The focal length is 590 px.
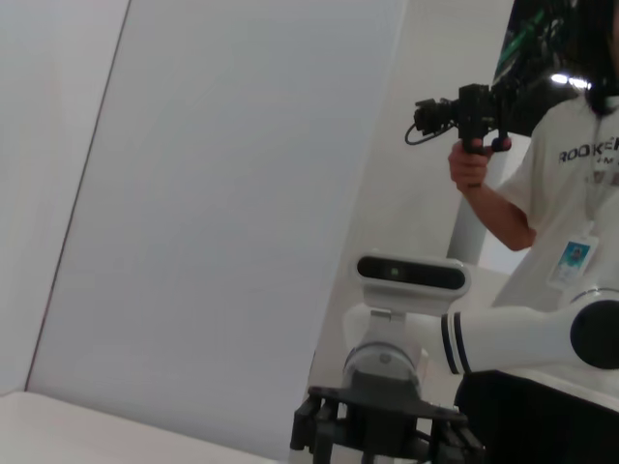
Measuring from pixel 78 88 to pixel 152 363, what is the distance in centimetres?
41.0

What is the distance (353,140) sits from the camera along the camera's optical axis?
901 millimetres

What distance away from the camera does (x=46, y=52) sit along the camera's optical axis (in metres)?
0.72

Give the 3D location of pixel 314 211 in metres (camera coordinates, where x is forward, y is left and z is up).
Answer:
(0.900, -0.018, 0.037)

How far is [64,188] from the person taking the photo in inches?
33.29

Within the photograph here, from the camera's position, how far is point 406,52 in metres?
1.90

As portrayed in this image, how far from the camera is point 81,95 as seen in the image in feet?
2.70

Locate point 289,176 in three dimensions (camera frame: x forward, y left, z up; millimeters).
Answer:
(898, 21, 90)

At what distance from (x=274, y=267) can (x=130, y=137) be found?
0.29 metres

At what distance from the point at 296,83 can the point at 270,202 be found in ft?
0.61

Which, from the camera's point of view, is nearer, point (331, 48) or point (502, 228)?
point (331, 48)

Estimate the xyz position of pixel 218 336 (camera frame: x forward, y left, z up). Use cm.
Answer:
(89.3, 12.9, -15.4)

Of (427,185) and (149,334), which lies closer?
(149,334)

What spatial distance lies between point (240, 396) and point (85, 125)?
46.0 cm

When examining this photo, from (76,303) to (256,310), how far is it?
0.27 m

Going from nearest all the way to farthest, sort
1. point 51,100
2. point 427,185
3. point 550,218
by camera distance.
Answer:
1. point 51,100
2. point 550,218
3. point 427,185

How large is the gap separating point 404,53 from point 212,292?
50.99 inches

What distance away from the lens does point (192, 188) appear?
89.5cm

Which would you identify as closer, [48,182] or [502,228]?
[48,182]

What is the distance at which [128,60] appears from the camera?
0.89 m

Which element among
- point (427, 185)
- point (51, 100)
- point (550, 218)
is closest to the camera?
point (51, 100)

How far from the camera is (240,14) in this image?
890 millimetres

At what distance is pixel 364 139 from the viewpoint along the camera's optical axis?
2.964 feet
